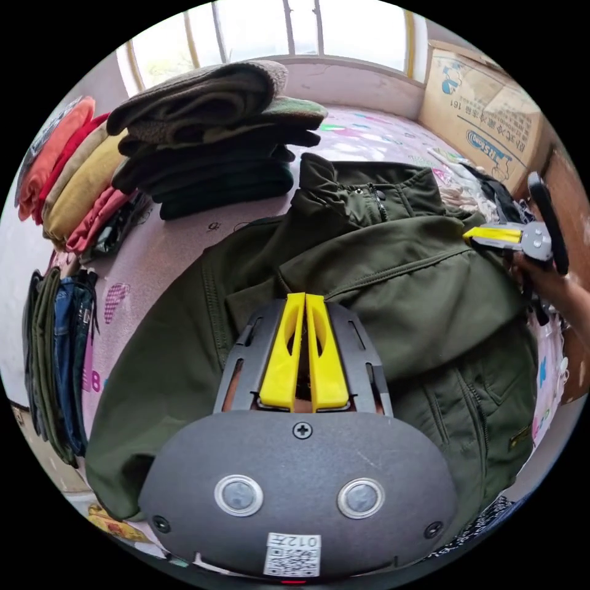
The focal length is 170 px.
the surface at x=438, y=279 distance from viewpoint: 0.20 meters
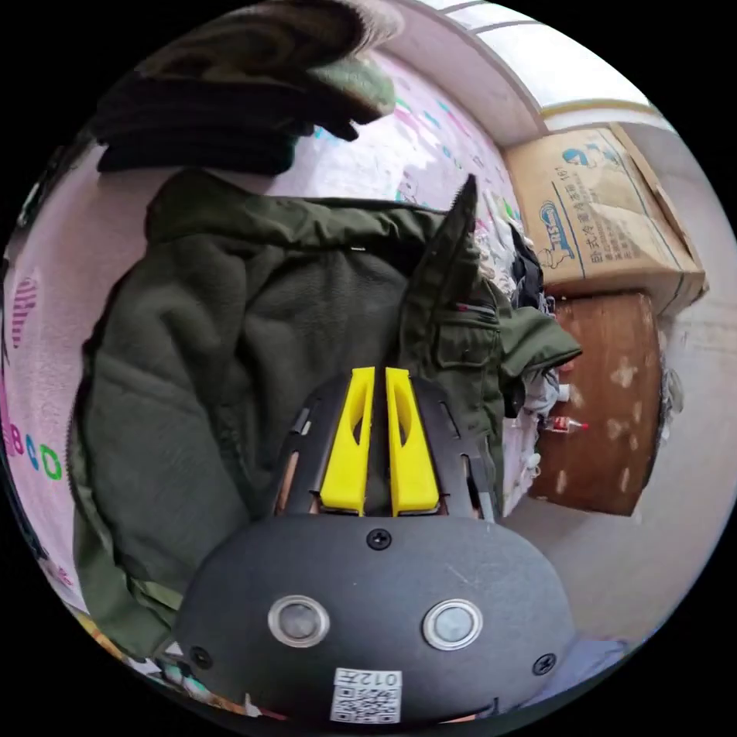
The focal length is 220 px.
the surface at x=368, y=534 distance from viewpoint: 0.05 meters
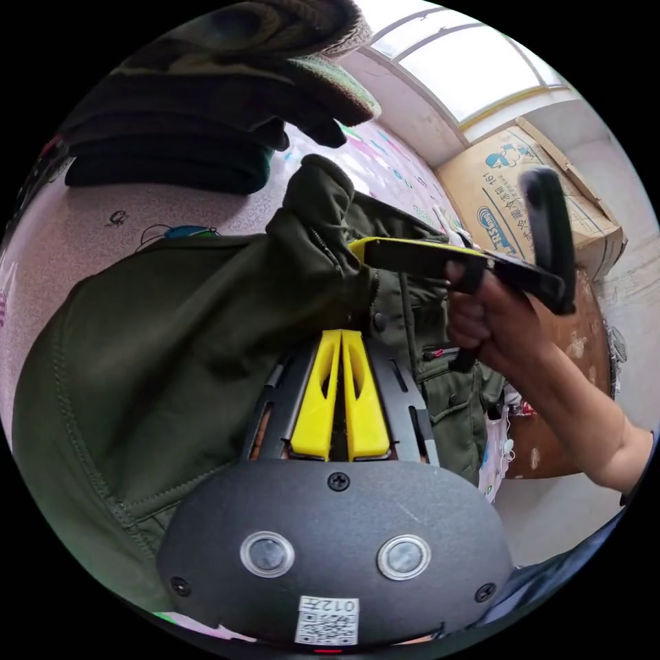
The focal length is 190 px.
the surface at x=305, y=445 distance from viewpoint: 0.06 meters
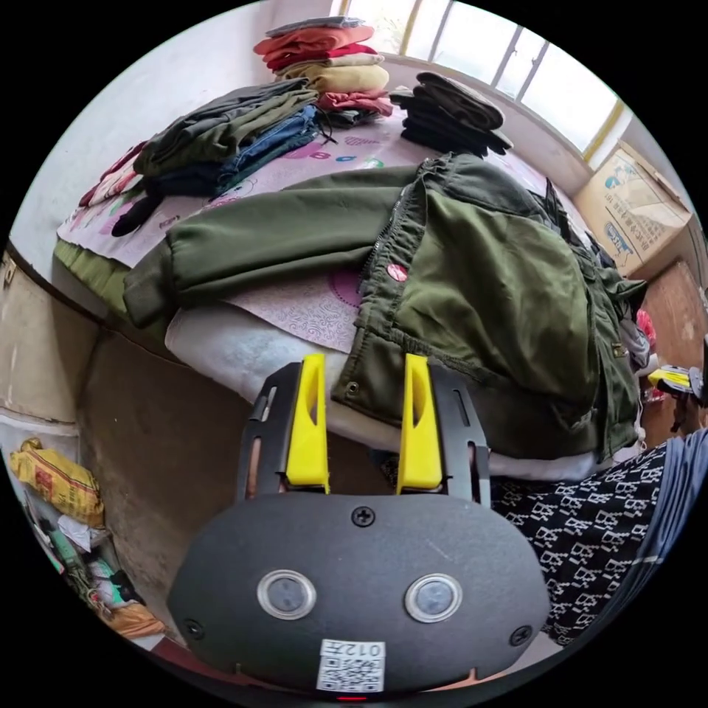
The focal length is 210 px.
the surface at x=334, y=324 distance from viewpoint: 0.21 meters
